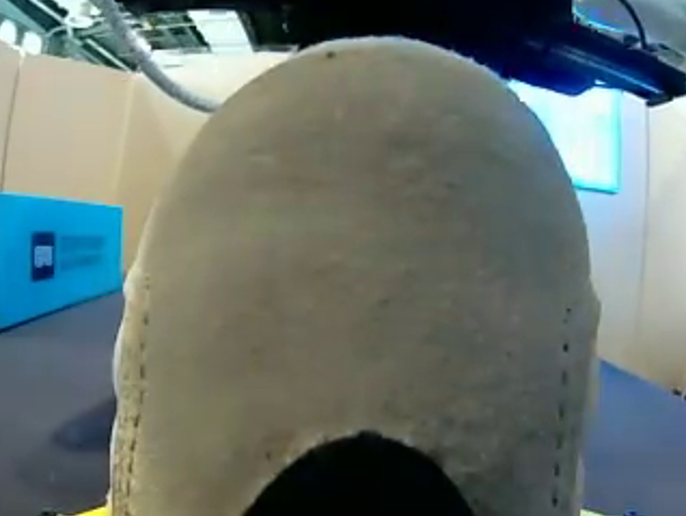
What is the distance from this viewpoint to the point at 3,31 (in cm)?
399.2

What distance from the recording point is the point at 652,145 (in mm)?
2162

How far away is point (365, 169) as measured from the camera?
0.225 feet

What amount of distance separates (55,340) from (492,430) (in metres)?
0.42

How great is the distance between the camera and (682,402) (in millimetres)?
294

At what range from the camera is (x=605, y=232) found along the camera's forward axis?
211.6 centimetres

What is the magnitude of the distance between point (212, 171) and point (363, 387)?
4.1cm

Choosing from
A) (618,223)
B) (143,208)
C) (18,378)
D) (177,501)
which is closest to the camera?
(177,501)

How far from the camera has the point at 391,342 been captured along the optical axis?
63 mm

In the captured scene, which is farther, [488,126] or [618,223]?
[618,223]

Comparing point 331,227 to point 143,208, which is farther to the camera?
point 143,208

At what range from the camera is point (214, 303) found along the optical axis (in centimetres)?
6.6

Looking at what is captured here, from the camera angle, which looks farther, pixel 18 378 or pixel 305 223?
pixel 18 378

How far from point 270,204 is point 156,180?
2726 millimetres

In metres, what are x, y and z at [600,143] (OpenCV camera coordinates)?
(1.100, -0.526, 1.708)

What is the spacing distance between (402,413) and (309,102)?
4.9 centimetres

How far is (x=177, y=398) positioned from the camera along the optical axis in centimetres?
6.3

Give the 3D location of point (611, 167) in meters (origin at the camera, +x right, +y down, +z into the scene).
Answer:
(1.140, -0.423, 1.693)

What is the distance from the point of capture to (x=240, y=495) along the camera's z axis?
57 millimetres

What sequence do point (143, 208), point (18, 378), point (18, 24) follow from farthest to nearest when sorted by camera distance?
1. point (18, 24)
2. point (143, 208)
3. point (18, 378)

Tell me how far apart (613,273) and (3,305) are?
2527mm

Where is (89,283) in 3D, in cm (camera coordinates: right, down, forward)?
(-36.4, 2.7, 58.5)

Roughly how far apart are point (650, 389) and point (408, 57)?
398mm
